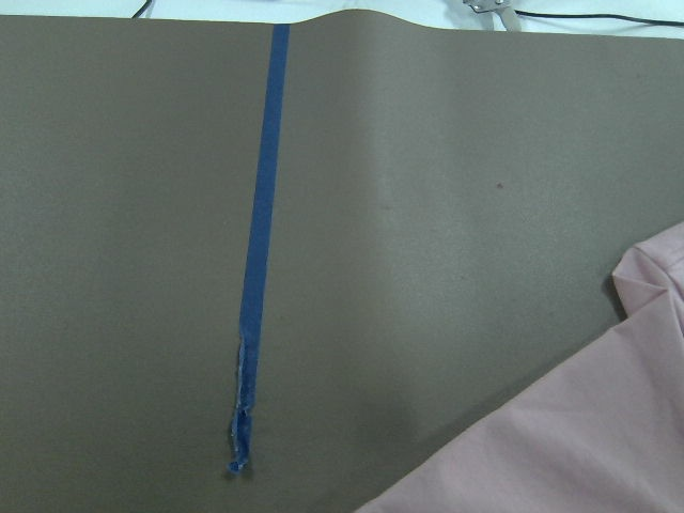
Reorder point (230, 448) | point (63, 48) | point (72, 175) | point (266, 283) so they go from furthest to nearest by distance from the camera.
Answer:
point (63, 48)
point (72, 175)
point (266, 283)
point (230, 448)

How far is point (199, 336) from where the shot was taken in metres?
0.218

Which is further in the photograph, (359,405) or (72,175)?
(72,175)

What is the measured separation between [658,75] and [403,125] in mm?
162

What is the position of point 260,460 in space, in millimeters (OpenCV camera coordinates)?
(-32, 79, 196)

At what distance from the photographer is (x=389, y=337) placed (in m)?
0.220

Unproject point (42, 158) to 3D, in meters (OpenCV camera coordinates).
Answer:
(-0.156, -0.052, 0.257)

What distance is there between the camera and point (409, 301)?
22.8 centimetres

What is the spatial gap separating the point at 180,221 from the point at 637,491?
229mm

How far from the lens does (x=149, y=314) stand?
8.72 inches

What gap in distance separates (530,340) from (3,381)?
0.226 metres

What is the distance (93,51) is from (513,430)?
0.992ft

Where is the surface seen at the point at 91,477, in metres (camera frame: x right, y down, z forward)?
(-0.097, 0.084, 0.192)

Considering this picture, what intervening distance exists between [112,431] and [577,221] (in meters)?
0.233

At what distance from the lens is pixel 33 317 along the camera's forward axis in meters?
0.219

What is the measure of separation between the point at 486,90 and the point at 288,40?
122 mm

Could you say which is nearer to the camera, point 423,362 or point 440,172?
point 423,362

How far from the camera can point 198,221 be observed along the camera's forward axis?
0.243 m

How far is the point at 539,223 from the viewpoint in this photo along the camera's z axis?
0.815 ft

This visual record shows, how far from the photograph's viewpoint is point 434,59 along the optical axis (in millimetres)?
296

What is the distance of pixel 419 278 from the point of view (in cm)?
23.3

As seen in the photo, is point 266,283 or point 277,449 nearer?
point 277,449

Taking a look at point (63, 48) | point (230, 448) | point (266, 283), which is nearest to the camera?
point (230, 448)
